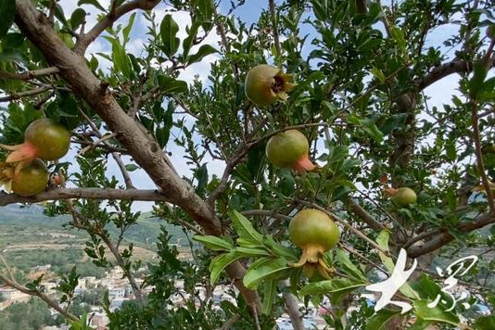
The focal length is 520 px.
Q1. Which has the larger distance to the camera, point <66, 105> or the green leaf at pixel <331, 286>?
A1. point <66, 105>

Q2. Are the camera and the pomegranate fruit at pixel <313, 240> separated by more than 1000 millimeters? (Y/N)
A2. N

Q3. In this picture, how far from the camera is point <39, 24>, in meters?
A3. 0.551 meters

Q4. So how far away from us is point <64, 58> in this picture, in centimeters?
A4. 56.4 centimeters

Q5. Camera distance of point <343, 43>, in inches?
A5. 30.4 inches

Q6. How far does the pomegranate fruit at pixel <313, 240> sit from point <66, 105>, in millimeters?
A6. 323 millimeters

